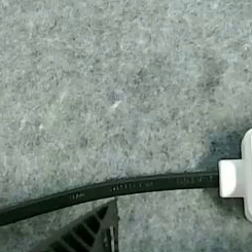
At what distance from the camera does point column 18, row 117 appear (cm)? Answer: 16.5 centimeters
Camera distance of point column 145, row 117 (cm)? Answer: 15.6 centimeters
What depth does the camera see point column 181, row 102 at (cm)? Answer: 15.6 centimeters
Point column 33, row 83 is less than 30 centimeters from camera, true? True or false? Answer: True
Point column 145, row 117 is how far from point column 33, row 83 (cm)? Answer: 4.3 centimeters
